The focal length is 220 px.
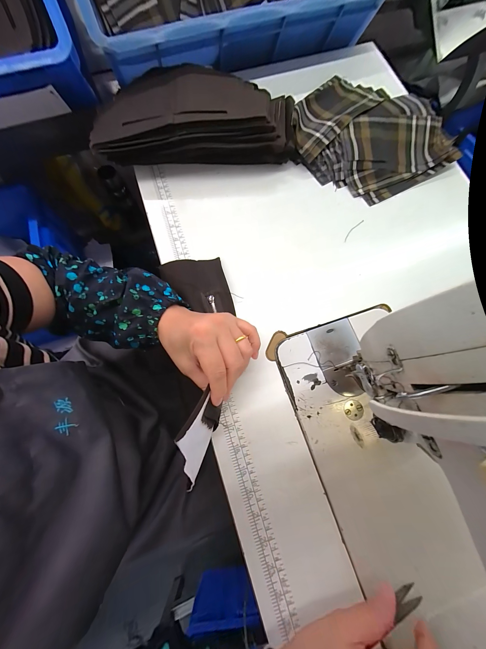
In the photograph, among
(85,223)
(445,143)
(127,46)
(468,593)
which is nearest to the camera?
(468,593)

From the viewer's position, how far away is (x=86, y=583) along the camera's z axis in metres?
0.200

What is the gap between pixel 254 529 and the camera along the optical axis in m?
0.257

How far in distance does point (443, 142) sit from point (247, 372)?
51.7 cm

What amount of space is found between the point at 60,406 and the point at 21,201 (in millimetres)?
681

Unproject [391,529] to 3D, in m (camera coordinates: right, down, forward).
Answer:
(0.174, 0.240, 0.261)

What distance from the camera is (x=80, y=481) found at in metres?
0.229

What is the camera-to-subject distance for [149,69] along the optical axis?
38.9 cm

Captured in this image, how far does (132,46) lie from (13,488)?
0.586 m

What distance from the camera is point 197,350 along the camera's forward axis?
217mm

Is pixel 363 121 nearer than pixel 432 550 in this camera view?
No

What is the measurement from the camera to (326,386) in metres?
0.297

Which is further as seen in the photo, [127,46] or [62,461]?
[127,46]

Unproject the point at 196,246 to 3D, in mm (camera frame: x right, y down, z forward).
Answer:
(-81, -138, 393)

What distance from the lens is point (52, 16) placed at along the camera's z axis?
306 millimetres

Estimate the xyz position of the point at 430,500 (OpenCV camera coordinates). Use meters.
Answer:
(0.220, 0.207, 0.263)

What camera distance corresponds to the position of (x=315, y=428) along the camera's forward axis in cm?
28.3

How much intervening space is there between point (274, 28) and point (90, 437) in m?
0.699

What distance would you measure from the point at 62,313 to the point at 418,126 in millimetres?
627

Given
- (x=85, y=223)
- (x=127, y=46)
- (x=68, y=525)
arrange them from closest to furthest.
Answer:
(x=68, y=525) < (x=127, y=46) < (x=85, y=223)

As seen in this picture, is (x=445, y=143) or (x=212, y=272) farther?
(x=445, y=143)

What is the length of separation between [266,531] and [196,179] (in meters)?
0.509

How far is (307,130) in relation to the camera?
37.3 centimetres
